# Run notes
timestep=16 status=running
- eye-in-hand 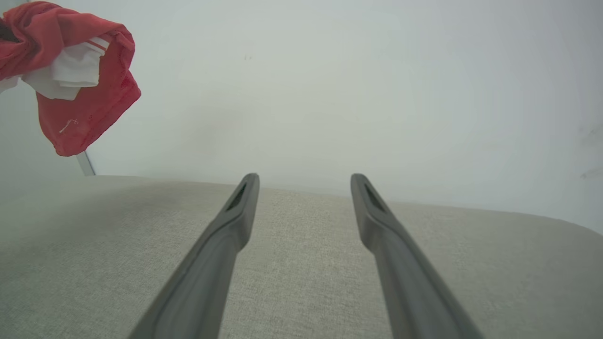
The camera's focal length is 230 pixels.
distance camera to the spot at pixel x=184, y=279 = 6.1 centimetres.
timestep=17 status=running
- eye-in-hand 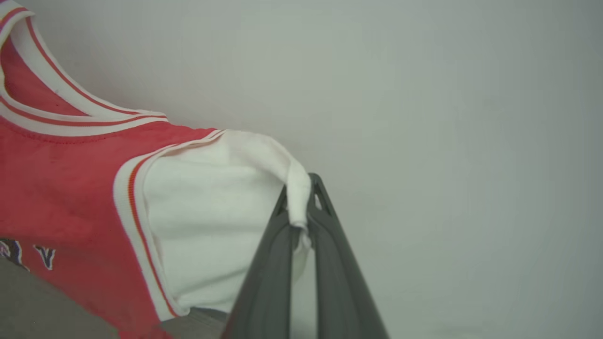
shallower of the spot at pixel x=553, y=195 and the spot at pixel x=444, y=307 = The spot at pixel x=553, y=195.
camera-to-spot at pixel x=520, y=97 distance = 23.4 centimetres.
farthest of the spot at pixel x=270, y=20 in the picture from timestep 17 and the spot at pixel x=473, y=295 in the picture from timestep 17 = The spot at pixel x=473, y=295 in the picture from timestep 17.
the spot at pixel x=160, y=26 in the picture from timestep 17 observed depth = 24.6 centimetres.
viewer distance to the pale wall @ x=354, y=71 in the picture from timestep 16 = 49.4 centimetres.
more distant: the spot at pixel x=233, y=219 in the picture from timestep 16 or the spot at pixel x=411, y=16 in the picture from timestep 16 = The spot at pixel x=411, y=16 in the picture from timestep 16.
